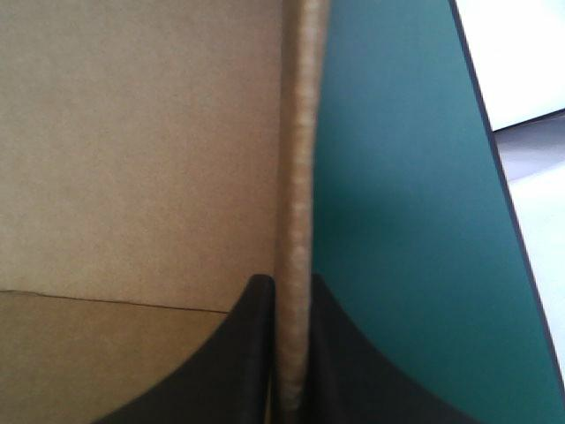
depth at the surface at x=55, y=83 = 195 millimeters
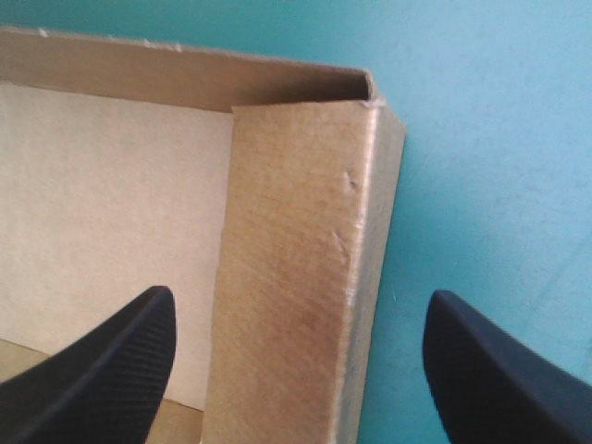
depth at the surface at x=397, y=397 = 243 millimeters
